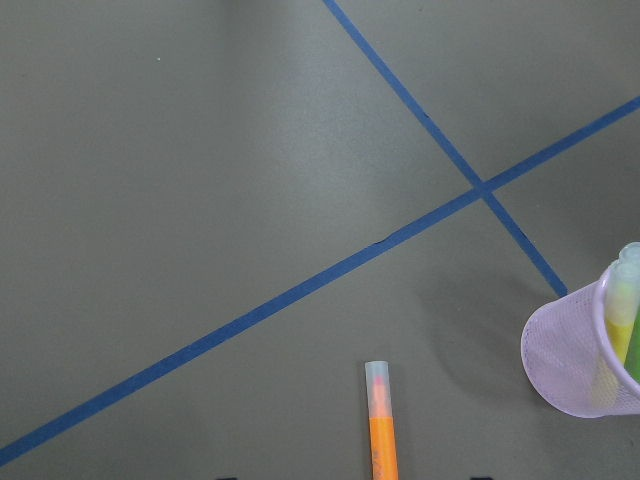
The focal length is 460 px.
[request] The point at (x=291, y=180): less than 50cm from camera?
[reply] yep
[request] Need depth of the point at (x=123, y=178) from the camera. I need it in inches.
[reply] 14.4in
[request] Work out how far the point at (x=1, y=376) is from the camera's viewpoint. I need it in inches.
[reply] 12.1in
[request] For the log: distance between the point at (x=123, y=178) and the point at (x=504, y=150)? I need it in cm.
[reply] 31.4cm
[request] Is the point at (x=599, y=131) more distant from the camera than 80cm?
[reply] nope
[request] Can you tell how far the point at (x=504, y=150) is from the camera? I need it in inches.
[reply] 15.6in
